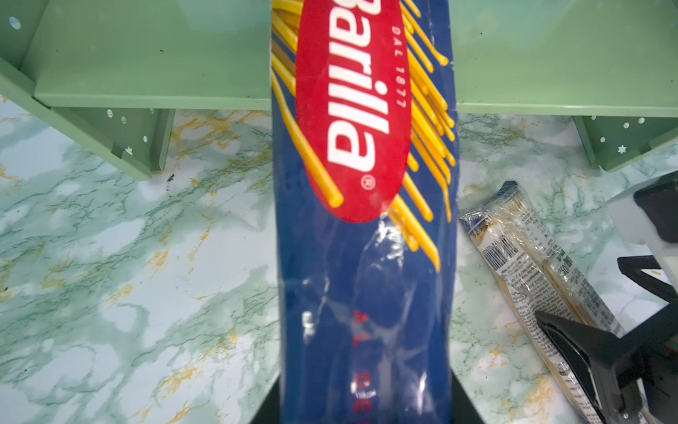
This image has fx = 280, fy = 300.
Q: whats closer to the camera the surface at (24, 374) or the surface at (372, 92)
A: The surface at (372, 92)
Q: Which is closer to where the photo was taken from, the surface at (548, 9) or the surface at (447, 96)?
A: The surface at (447, 96)
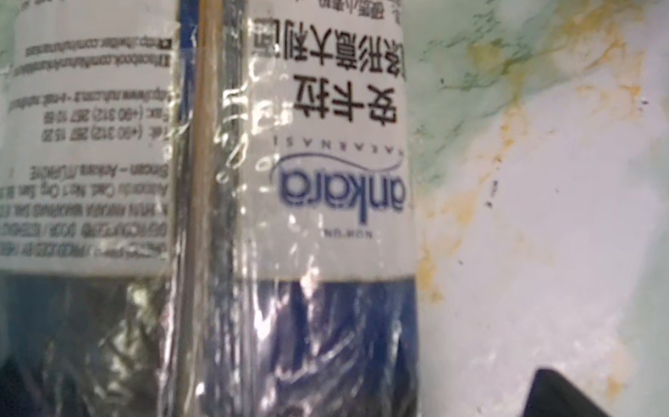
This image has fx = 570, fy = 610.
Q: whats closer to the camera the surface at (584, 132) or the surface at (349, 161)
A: The surface at (349, 161)
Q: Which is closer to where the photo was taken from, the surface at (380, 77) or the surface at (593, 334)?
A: The surface at (380, 77)
